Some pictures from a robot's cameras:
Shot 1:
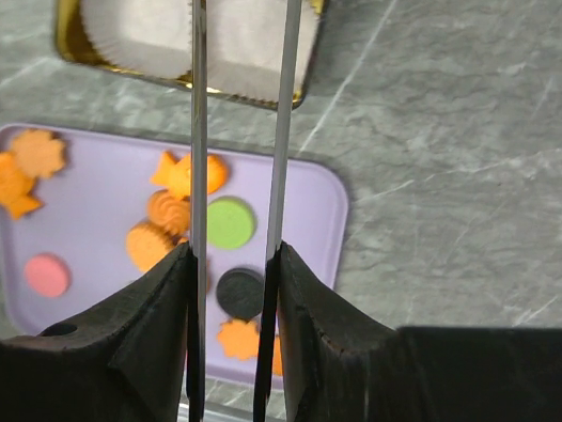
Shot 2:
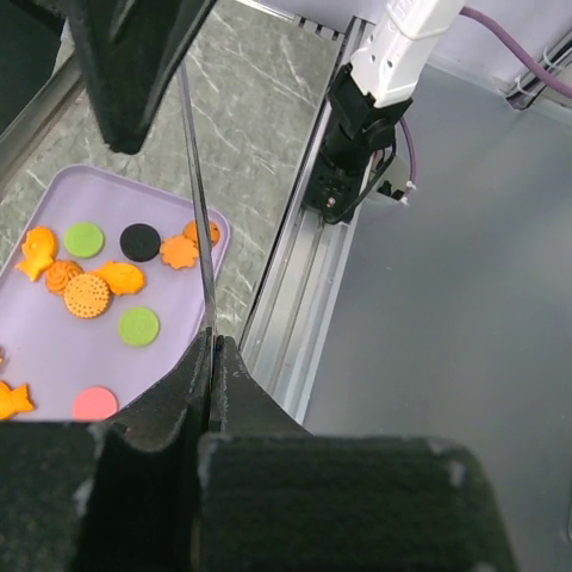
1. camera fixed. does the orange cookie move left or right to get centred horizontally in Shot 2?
right
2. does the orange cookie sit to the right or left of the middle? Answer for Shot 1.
left
